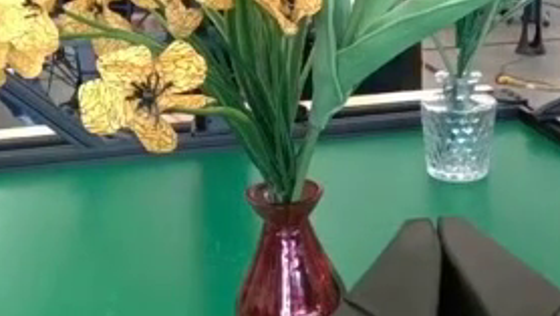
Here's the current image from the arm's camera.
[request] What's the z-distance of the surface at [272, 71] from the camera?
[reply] 0.284 metres.
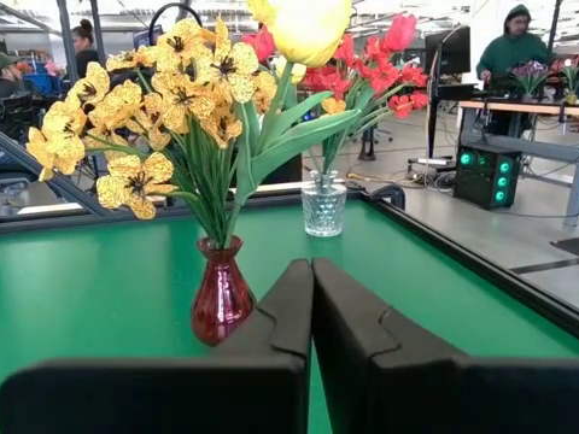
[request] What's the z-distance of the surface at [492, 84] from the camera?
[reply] 3.676 metres.
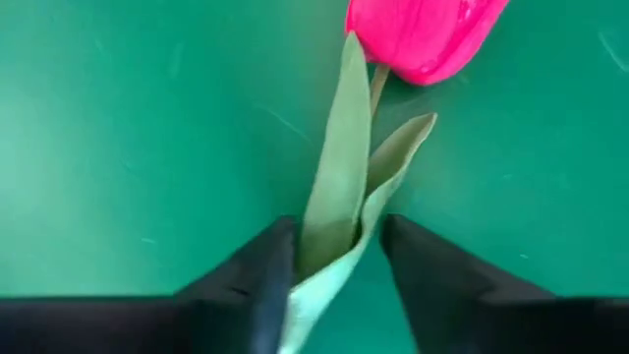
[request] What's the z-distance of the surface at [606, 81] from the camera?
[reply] 0.097 metres.
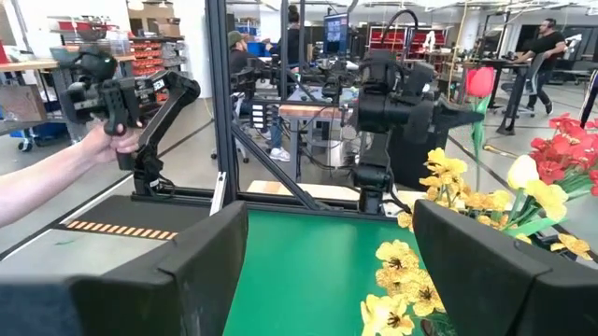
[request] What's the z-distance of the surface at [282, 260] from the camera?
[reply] 0.617 metres.
